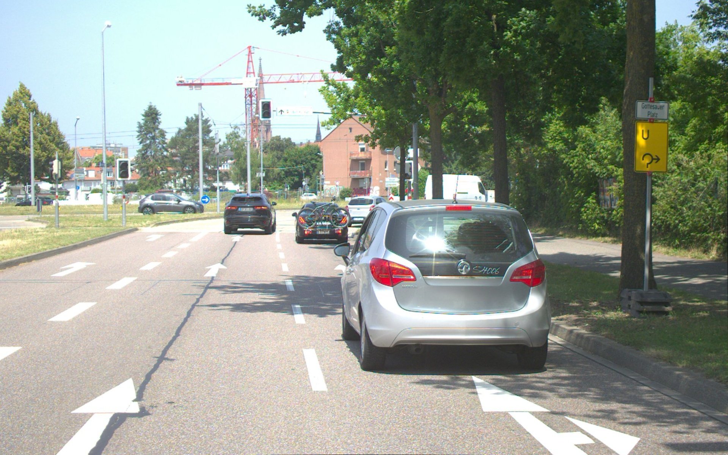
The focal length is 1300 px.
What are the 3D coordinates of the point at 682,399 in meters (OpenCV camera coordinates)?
(2.61, 1.43, 10.58)

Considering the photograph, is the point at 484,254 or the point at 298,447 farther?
the point at 484,254

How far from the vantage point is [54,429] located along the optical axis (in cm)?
873

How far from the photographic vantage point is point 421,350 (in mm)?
10904

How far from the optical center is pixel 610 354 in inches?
523

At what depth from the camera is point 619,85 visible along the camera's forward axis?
24.1 m

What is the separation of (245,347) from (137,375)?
93.2 inches

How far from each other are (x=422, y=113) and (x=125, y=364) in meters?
26.5

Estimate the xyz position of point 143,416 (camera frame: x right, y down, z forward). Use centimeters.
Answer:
(-157, 138, 933)

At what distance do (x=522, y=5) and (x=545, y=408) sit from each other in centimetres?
1643

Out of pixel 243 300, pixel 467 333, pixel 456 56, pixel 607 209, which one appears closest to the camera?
pixel 467 333

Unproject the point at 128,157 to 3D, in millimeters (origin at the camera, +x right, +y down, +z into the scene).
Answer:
(-10608, -2953, 59180)

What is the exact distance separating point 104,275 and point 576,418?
689 inches

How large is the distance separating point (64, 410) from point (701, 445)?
4.55 meters

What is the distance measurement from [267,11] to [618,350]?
855cm

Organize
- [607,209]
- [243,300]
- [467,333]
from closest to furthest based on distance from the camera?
[467,333]
[243,300]
[607,209]

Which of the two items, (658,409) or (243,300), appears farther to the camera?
(243,300)

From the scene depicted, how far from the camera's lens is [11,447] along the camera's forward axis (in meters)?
8.12

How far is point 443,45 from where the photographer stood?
26353mm

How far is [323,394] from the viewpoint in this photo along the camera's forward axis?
10.6m

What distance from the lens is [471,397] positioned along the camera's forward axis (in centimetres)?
1047

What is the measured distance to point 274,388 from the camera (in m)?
10.8
